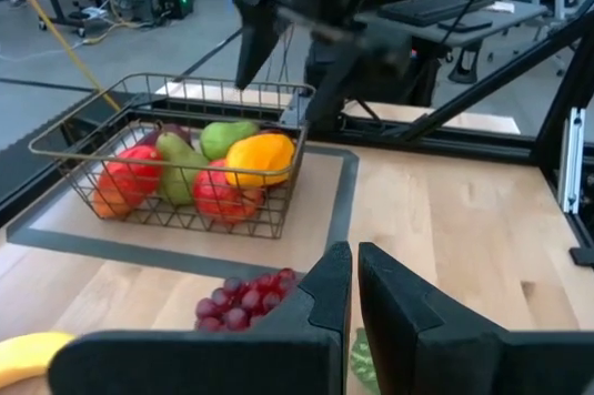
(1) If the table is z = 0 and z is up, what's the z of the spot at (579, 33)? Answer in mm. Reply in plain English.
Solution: It's 203 mm up.
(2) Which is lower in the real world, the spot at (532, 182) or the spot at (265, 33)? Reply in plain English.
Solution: The spot at (532, 182) is lower.
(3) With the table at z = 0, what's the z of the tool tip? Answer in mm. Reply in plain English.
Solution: I'd estimate 239 mm.
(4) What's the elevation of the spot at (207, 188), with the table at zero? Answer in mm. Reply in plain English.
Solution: Its height is 64 mm.
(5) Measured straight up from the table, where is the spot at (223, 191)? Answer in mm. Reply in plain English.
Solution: It's 65 mm up.
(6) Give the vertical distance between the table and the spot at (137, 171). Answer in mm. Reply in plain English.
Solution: It's 79 mm up.
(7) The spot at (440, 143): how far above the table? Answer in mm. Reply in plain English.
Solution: Its height is 17 mm.
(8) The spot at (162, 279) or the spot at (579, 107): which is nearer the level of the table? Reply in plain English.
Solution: The spot at (162, 279) is lower.
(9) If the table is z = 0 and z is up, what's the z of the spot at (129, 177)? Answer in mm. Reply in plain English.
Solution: Its height is 74 mm.
